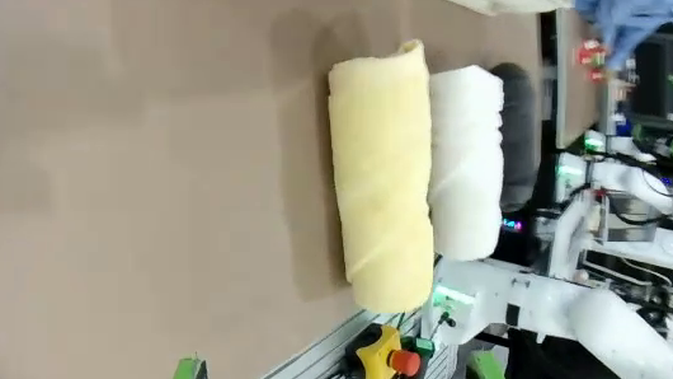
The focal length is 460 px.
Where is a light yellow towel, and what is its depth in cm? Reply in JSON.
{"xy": [380, 98], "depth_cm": 32.0}
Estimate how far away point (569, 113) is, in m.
1.746
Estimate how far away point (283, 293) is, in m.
0.363
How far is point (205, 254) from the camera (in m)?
0.295
